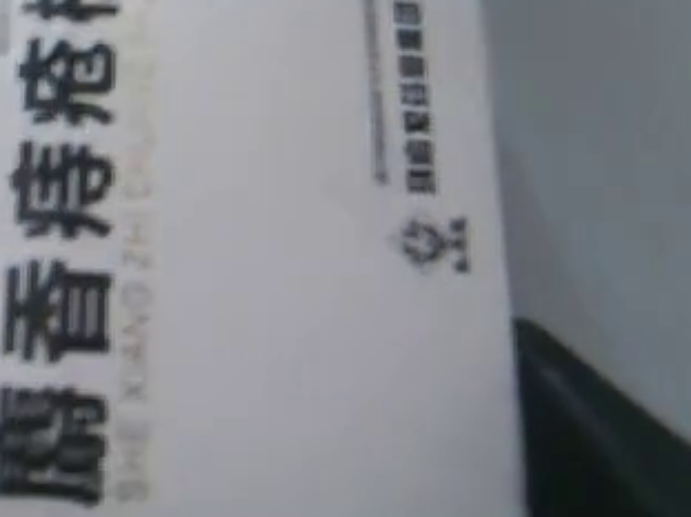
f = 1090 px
### Tell me the distance from the viewpoint to the box at (214, 171). I need it in inches. Leave out the unit.
3.8

### What is the distance between the camera and the surface at (194, 185) (inches)? Leave out the unit.
3.8

### Camera-to-surface at (401, 391) range (inches)? Leave out the unit.
4.0

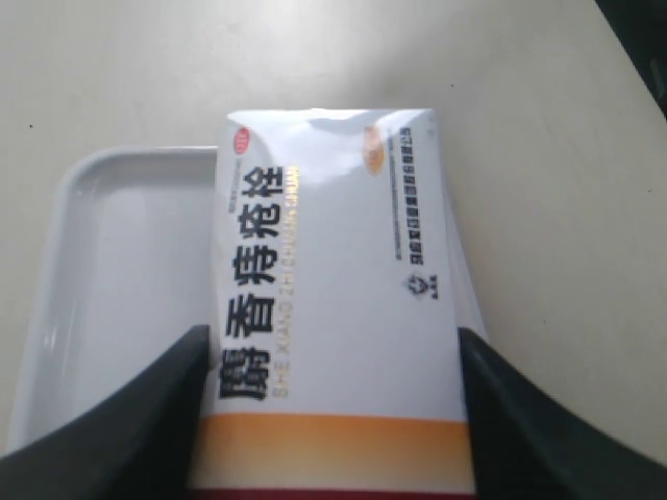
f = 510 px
### Tell me the distance from the viewpoint to the tray at (73, 219). I need it in inches. Leave out the unit.
9.7

### What is the distance between the camera and the box at (334, 261) (inches)? Leave out the unit.
4.1

### Camera-to-surface at (254, 328) range (inches)? Leave out the unit.
3.9

